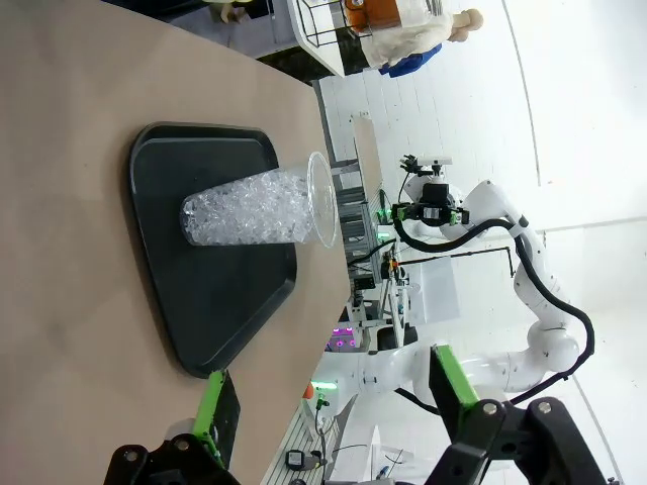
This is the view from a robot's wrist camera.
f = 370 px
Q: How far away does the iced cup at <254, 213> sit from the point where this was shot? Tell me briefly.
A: Depth: 33.1 cm.
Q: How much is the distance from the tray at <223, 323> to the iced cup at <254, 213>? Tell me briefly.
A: 15.4 cm or so.
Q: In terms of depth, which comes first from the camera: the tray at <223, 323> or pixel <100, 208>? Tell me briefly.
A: That's pixel <100, 208>.
